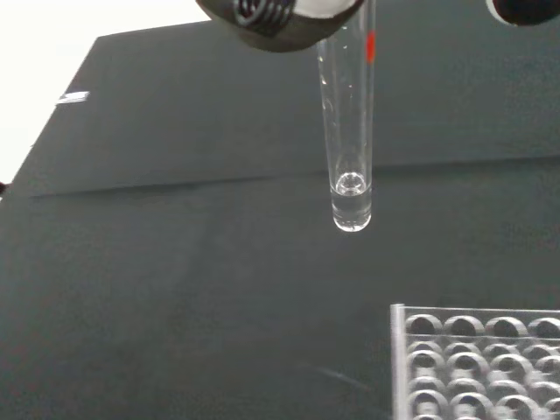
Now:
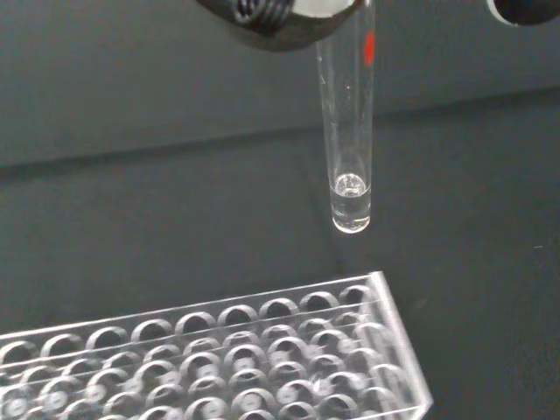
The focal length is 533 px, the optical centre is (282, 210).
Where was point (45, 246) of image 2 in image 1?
[432, 239]
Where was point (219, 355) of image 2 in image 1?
out of view
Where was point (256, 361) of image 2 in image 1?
out of view
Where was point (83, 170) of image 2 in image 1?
[459, 174]
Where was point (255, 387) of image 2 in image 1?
out of view
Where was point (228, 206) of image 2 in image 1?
out of view
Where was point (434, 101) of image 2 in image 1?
out of view
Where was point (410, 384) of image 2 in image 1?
out of view
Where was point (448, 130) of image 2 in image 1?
out of view
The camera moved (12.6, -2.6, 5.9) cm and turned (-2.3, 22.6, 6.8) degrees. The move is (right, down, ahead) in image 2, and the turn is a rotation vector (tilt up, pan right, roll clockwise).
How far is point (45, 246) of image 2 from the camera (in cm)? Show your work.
In image 1: (432, 239)
Lens distortion: small
With the camera's turn undone = (432, 239) rotated by (2.3, -22.6, -6.8) degrees = (219, 212)
Parallax in x = 219 - 45 = 174 px
Pixels from centre = 219 - 282 = -63 px
Depth = (focal length * move right - pixels from centre * move ahead) / parallax = (533 * 12.6 - (-63) * 5.9) / 174 = (6715.8 - (-371.7)) / 174 = 7087.5 / 174 = 40.7 cm
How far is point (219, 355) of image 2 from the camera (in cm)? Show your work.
In image 1: out of view, so can't triangulate
Depth: about 35.2 cm
